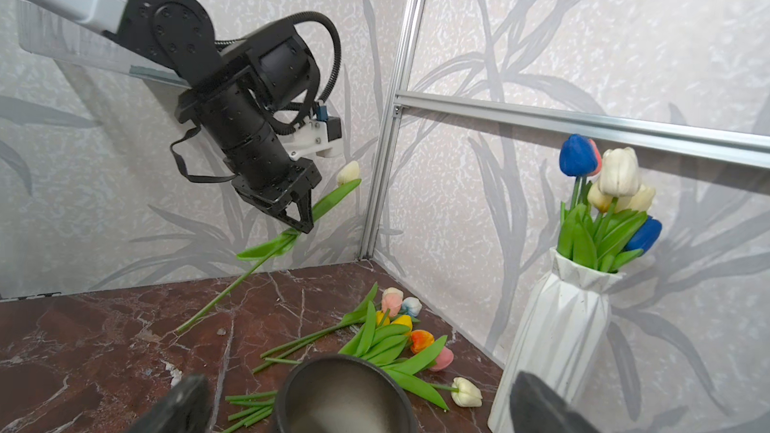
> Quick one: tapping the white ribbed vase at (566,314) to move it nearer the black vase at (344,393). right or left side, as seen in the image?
right
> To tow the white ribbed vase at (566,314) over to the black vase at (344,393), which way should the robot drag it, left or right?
left
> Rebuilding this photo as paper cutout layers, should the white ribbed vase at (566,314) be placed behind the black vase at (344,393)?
yes
